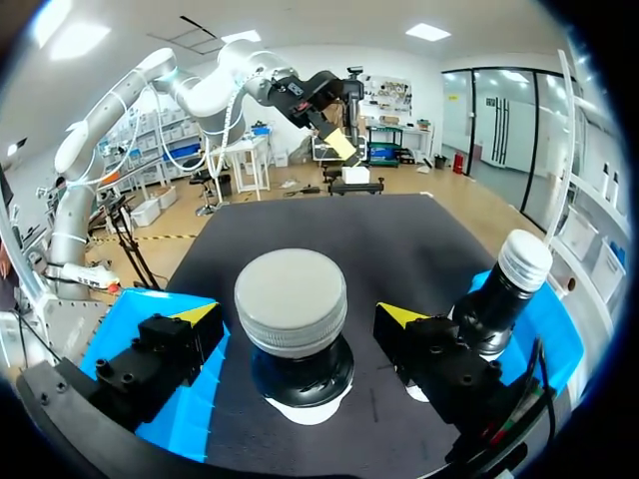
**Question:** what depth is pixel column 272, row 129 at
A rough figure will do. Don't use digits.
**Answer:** three hundred sixty centimetres

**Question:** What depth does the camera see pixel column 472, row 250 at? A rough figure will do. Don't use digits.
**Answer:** thirty-six centimetres

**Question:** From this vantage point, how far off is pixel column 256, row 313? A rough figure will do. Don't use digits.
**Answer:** six centimetres

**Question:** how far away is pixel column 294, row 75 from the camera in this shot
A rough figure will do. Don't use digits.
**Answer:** twenty-eight centimetres

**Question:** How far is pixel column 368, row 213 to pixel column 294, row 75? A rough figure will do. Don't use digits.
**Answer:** thirty-seven centimetres

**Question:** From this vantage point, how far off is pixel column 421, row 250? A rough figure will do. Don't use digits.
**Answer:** thirty-eight centimetres

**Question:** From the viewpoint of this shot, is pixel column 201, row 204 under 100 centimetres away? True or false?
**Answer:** false

